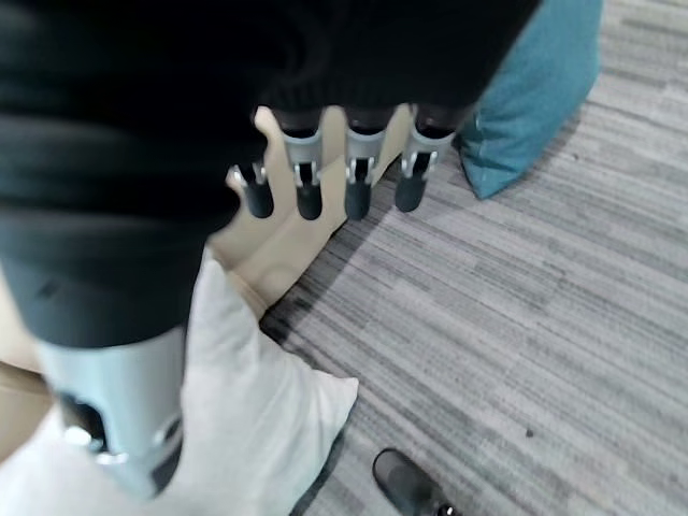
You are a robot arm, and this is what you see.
The surface at (124, 440) — depth? Tell me briefly. Somewhere near 7 centimetres.
The surface at (42, 30) — depth? Tell me briefly. Somewhere near 4 centimetres.
The surface at (245, 399) — depth? Tell me briefly. Somewhere near 34 centimetres.
